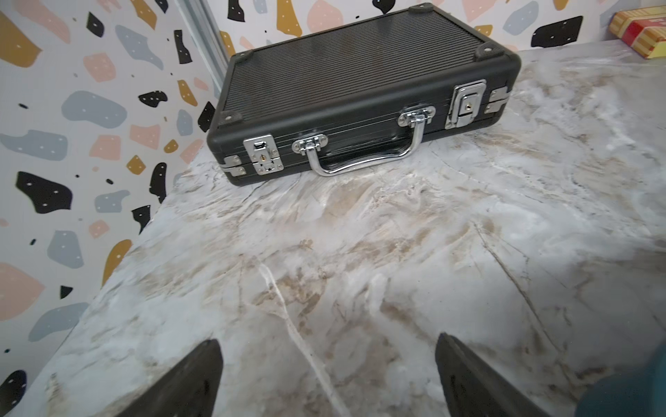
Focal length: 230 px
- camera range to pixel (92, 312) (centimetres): 21
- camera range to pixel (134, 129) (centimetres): 30
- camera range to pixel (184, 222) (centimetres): 25
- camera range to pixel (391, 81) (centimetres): 22
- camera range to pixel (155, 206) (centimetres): 32
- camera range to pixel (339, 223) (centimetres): 21
